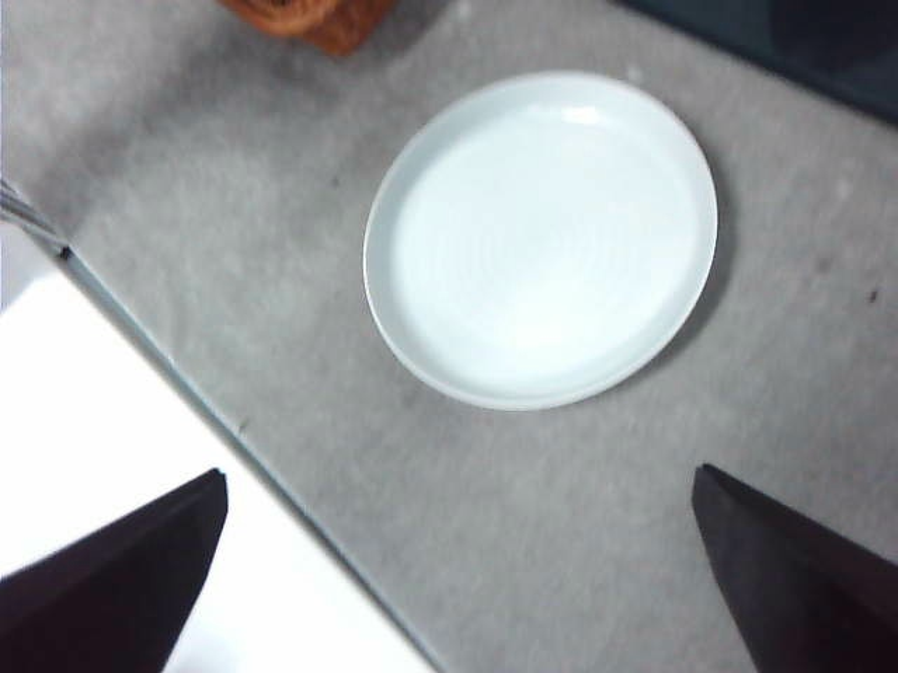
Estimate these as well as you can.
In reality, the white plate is 18 cm wide.
